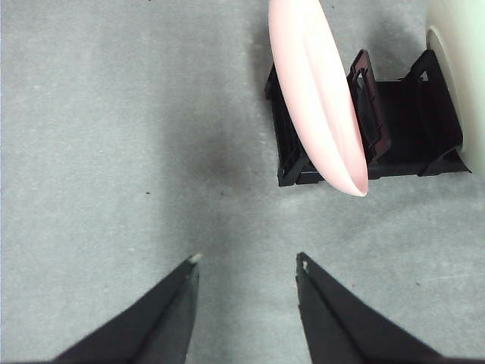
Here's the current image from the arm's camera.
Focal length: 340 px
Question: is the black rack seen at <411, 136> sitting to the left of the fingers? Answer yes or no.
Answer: no

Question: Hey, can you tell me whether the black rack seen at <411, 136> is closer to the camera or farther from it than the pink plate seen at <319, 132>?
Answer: farther

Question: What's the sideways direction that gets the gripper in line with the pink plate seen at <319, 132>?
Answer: right

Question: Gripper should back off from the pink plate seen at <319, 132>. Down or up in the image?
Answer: down

